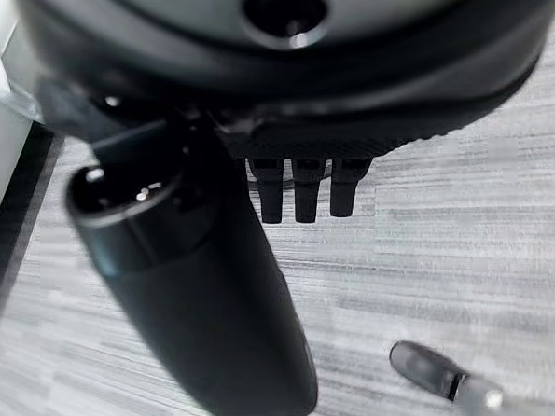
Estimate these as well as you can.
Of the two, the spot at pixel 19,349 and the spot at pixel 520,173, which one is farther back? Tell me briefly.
the spot at pixel 19,349
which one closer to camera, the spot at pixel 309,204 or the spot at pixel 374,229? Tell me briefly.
That would be the spot at pixel 309,204.
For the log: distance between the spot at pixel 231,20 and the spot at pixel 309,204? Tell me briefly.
That's roughly 5.8 inches.
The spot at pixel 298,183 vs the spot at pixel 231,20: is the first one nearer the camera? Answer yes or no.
no
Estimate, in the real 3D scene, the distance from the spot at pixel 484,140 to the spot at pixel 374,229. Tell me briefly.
11.6 inches
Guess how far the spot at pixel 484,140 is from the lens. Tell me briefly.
About 23.9 inches.
